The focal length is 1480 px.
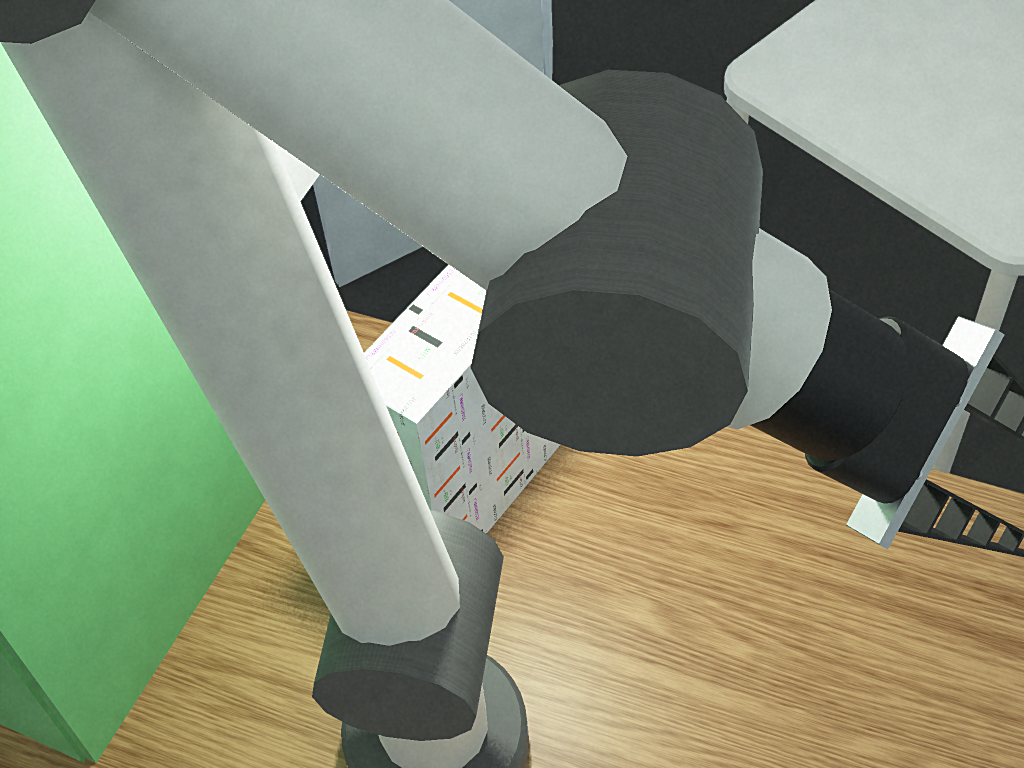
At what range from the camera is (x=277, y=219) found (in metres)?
0.574

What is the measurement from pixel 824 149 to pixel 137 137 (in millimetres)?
1268

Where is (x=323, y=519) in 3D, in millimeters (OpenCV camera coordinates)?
(-90, 65, 706)

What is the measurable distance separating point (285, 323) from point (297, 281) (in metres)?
0.019

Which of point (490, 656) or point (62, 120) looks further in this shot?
point (490, 656)

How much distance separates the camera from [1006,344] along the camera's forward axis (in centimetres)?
206.0

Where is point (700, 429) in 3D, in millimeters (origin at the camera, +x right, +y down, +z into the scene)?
(66, 16, 522)

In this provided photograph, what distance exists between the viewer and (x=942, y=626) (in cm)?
104.5

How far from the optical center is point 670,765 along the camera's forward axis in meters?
0.995

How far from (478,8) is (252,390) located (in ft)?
4.611

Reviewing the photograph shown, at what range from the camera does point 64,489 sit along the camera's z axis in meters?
0.870

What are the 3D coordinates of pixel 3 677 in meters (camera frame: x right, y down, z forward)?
(-0.317, 0.183, 0.925)

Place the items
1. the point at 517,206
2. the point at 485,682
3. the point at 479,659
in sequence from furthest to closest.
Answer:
the point at 485,682
the point at 479,659
the point at 517,206

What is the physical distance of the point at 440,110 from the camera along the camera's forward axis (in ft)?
1.541

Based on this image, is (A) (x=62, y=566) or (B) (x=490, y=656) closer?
(A) (x=62, y=566)

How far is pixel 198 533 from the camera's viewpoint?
41.29 inches

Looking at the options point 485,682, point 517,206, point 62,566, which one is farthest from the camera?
point 485,682

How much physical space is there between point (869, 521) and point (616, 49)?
193.5 cm

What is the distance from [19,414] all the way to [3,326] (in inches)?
2.35

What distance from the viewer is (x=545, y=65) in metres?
2.107

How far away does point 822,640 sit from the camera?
1.043 metres

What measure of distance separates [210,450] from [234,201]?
50.1 centimetres

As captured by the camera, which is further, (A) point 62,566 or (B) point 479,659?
(A) point 62,566
